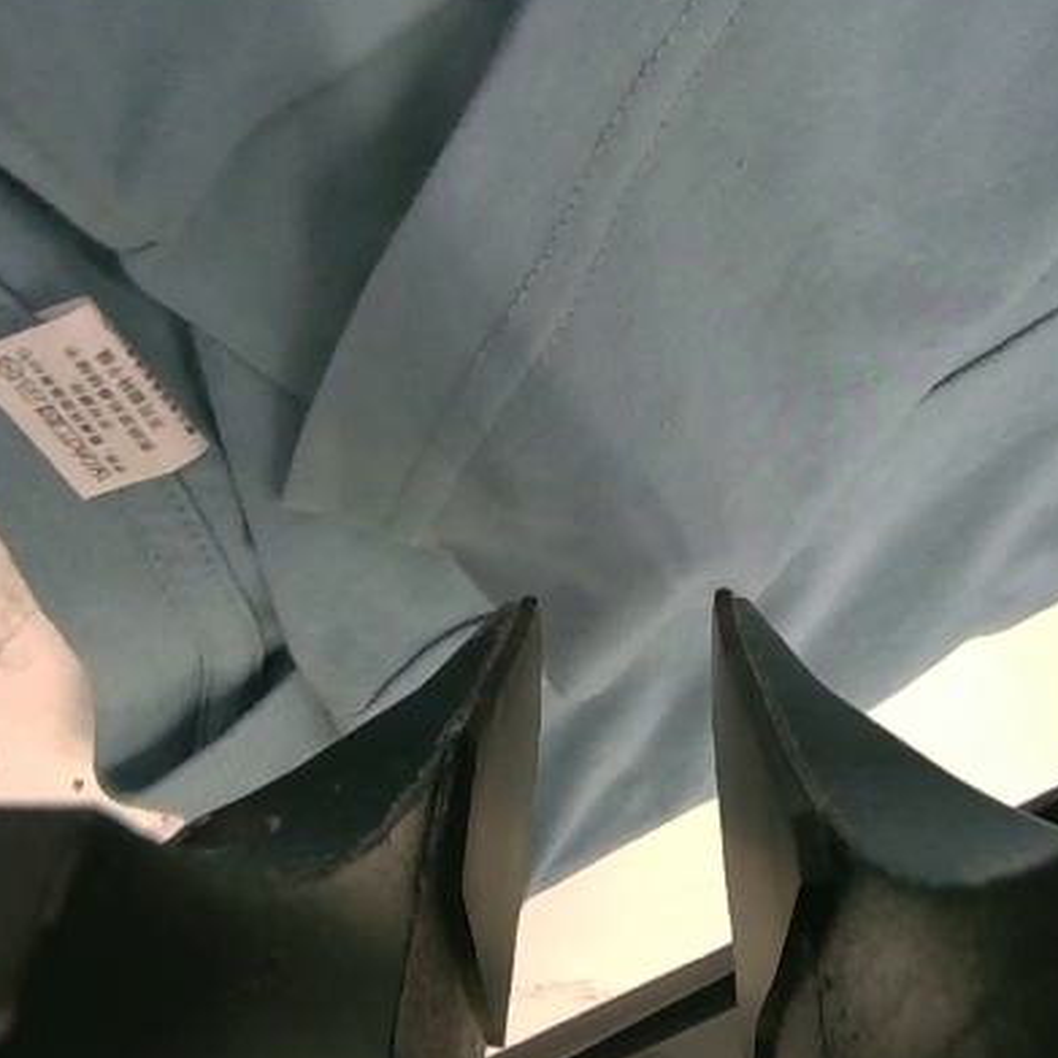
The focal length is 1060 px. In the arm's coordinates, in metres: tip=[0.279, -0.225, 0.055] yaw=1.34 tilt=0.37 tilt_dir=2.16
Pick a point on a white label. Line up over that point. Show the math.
White label: pixel (66, 380)
Spot straight below the gripper: (588, 536)
Gap right in the picture ≈ -0.066 m
Gap up in the picture ≈ 0.035 m
Picture right, in the arm's axes = (cos(yaw), sin(yaw)) = (cos(1.34), sin(1.34)) = (0.229, 0.973)
Picture up, in the arm's axes = (-sin(yaw), cos(yaw)) = (-0.973, 0.229)
Move = gap right * picture right + gap up * picture up = -0.066 * (0.229, 0.973) + 0.035 * (-0.973, 0.229) = (-0.049, -0.056) m
Goal = tip + move = (0.279, -0.225) + (-0.049, -0.056) = (0.230, -0.281) m
Distance to move = sqrt((-0.049)^2 + (-0.056)^2) = 0.074 m
Lined up before moving (within 0.02 m)? 0.074 >= 0.02, so no
